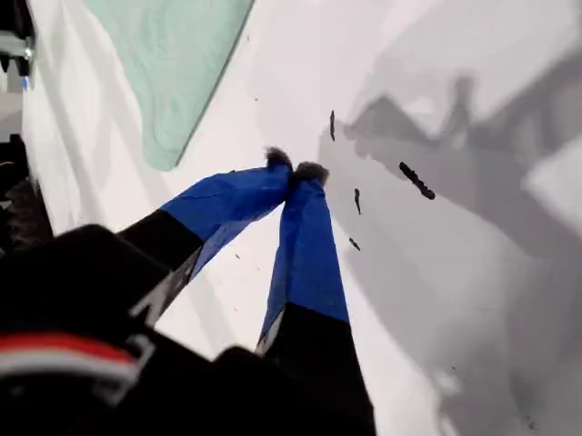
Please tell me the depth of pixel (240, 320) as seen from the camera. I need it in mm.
271 mm
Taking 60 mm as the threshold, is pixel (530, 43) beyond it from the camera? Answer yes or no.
yes
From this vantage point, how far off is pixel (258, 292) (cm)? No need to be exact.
25 cm
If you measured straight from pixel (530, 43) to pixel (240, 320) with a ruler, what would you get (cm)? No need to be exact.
21 cm
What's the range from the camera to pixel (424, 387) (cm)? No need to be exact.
16 cm
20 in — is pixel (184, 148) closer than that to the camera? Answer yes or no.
yes
